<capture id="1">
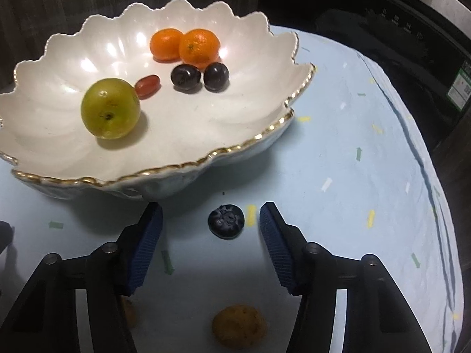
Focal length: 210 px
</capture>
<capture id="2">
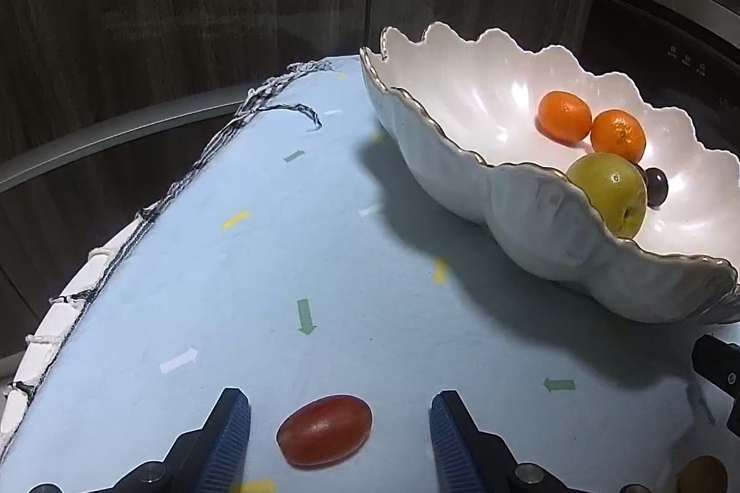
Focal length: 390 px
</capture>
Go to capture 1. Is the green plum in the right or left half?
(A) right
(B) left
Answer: B
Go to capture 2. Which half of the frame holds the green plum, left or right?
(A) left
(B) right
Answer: B
